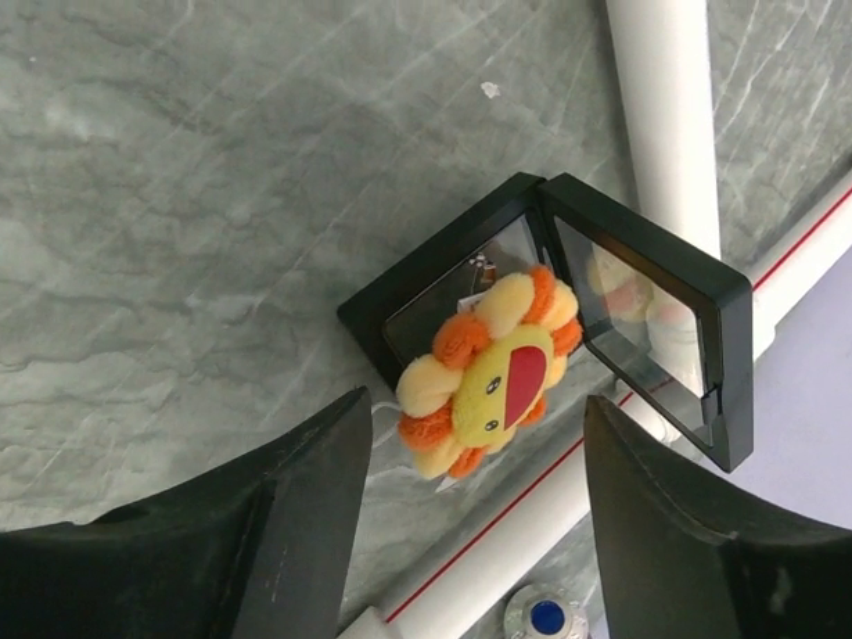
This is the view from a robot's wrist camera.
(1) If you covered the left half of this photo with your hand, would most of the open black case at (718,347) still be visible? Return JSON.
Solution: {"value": "yes"}
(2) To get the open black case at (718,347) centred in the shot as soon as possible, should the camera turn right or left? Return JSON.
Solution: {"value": "right"}
